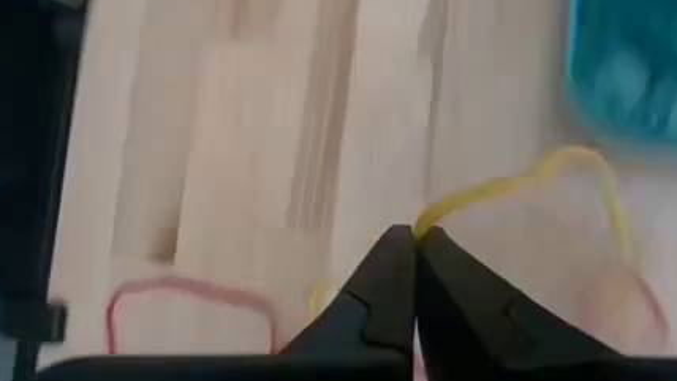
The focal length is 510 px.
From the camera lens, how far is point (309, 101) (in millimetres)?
273

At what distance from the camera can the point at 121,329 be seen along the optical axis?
31.3 centimetres

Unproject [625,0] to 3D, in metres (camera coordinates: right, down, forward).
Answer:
(0.125, -0.082, 0.211)

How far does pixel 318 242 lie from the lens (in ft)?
0.883

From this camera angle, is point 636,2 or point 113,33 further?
point 113,33

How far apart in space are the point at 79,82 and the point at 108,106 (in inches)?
1.15

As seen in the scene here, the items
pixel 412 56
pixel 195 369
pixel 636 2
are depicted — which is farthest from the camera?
pixel 412 56

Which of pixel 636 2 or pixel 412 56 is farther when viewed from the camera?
pixel 412 56

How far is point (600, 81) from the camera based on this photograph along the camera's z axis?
0.717 ft

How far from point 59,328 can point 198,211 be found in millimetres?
120

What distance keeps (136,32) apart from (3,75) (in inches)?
3.90

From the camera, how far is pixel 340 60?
26.7cm

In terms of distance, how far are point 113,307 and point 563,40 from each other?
28.9 cm

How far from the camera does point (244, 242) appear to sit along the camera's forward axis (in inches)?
11.22

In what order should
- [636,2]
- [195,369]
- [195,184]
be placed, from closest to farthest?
[195,369]
[636,2]
[195,184]

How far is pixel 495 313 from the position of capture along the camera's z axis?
6.9cm

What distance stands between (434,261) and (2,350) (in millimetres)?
400

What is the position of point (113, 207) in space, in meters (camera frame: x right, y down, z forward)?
(-0.136, 0.010, 0.319)

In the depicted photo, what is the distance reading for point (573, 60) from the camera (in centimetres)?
19.5

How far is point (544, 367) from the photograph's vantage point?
55 mm

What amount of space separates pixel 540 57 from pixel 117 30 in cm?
25.1

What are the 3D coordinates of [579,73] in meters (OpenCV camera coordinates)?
(0.102, -0.049, 0.208)

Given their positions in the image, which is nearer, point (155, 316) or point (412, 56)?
point (412, 56)
